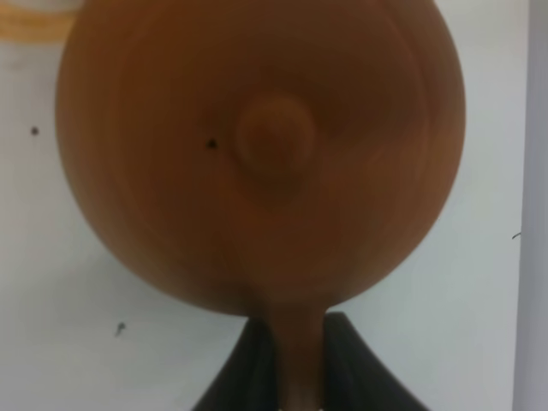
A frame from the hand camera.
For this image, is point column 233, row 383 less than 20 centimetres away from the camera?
yes
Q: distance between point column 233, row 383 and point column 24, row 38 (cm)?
10.2 centimetres
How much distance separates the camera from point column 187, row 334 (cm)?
17.5 centimetres
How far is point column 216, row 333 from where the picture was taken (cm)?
18.2 centimetres
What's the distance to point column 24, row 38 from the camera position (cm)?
13.1 centimetres
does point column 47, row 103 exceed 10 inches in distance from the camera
no
